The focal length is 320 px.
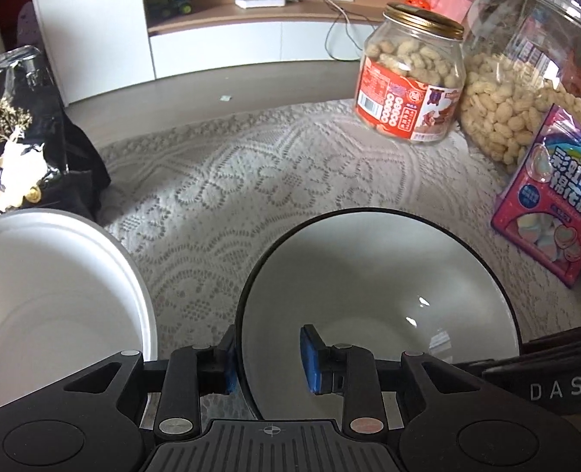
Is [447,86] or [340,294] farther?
[447,86]

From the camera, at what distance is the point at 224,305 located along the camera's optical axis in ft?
0.682

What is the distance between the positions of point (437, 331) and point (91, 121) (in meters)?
1.351

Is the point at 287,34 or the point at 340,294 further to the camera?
the point at 287,34

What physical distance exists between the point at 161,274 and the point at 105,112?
1216mm

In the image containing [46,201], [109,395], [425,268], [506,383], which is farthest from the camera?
[46,201]

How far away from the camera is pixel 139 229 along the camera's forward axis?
24.0cm

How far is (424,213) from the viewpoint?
0.274m

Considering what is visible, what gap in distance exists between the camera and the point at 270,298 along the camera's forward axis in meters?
0.146

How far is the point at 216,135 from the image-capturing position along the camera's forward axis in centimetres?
32.0

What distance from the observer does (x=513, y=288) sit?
0.232 metres

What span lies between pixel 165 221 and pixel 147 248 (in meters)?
0.028

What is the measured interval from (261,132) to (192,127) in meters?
0.076

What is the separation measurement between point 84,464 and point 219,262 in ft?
0.626

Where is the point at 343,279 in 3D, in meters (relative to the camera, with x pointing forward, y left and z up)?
(0.178, -0.029, -0.024)

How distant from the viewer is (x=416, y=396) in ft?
0.238

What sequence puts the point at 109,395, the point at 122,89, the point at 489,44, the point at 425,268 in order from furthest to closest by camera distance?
the point at 122,89, the point at 489,44, the point at 425,268, the point at 109,395

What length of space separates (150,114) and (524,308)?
4.080ft

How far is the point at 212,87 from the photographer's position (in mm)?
1217

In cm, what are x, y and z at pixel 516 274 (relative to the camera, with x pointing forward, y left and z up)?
(24.0, -20.6, -3.2)

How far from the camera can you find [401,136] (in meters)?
0.333

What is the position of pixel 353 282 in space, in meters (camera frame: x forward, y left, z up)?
(0.180, -0.036, -0.026)
